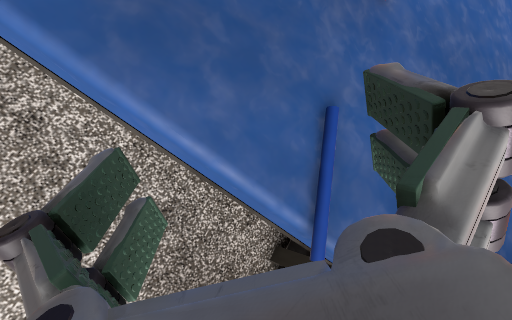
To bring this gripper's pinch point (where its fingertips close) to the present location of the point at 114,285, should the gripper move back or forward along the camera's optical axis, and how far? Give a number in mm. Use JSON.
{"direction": "back", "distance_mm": 26}

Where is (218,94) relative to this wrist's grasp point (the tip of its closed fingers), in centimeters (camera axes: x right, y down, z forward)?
(-3.6, -6.6, 14.2)

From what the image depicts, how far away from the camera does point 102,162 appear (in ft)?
0.37

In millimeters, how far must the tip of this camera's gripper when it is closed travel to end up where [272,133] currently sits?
169

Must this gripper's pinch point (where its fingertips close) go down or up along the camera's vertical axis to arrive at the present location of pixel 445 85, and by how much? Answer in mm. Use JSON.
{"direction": "up", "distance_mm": 20}

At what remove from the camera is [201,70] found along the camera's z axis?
0.874 feet

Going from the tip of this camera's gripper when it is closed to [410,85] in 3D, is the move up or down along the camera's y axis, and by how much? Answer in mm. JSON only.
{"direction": "up", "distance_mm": 22}

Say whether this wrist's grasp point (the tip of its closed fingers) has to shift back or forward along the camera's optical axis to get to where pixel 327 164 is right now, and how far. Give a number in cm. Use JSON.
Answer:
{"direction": "forward", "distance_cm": 17.6}

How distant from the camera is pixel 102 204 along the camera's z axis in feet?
0.34

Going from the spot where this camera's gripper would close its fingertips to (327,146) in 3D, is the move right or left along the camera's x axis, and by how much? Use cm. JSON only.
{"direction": "right", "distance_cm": 8.6}

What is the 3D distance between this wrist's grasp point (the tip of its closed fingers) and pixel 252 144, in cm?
15.3

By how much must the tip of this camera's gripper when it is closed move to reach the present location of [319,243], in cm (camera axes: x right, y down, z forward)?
(7.1, 9.1, 15.8)

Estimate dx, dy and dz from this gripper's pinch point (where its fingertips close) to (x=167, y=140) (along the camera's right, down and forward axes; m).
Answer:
(-0.084, -0.018, 0.132)

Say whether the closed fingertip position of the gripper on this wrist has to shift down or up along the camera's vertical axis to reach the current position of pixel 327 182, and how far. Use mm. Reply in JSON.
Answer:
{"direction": "down", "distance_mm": 27}

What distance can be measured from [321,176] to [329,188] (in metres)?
0.02

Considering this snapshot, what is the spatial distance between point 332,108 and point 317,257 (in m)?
0.17

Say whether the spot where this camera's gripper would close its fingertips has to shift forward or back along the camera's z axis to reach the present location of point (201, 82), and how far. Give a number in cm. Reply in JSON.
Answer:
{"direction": "forward", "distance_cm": 13.6}

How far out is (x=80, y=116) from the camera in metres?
0.95

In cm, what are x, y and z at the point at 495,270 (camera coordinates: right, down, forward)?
(2.6, 1.2, 2.9)
